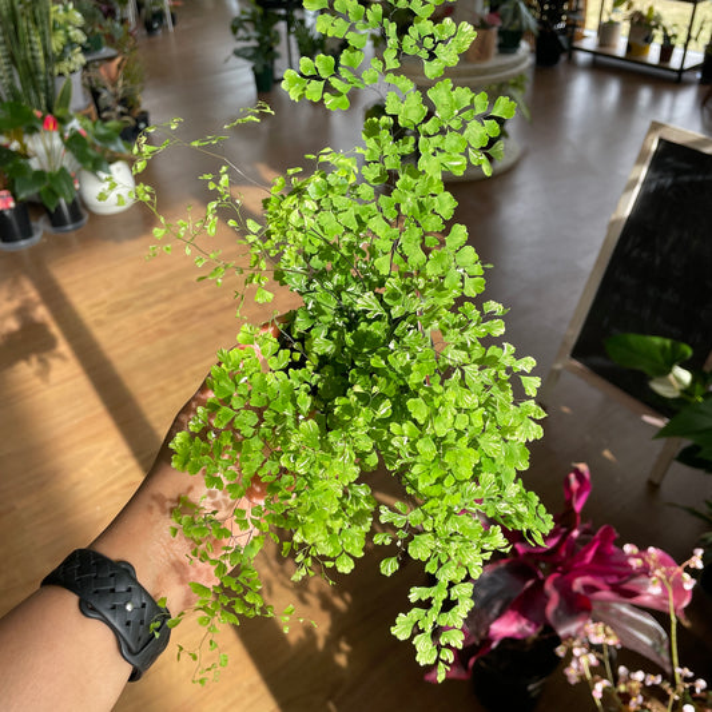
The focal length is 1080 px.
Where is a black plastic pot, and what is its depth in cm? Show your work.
Location: (67, 215)
Edges: (50, 223), (82, 209)
Size in the image = sqrt((82 - 50)^2 + (223 - 209)^2) = 35 px
Physical size ≈ 9.8 cm
Distance = focal length * physical size / size in the image = 1080 * 9.8 / 35 = 302.4 cm
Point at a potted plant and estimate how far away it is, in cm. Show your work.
Location: (561, 601)
Edges: (449, 673), (660, 551)
Size in the image = sqrt((660 - 449)^2 + (673 - 551)^2) = 244 px
Physical size ≈ 38.3 cm
Distance = focal length * physical size / size in the image = 1080 * 38.3 / 244 = 169.5 cm
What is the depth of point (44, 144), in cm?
291.4
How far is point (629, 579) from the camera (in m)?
1.679
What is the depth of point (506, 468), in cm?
126.6
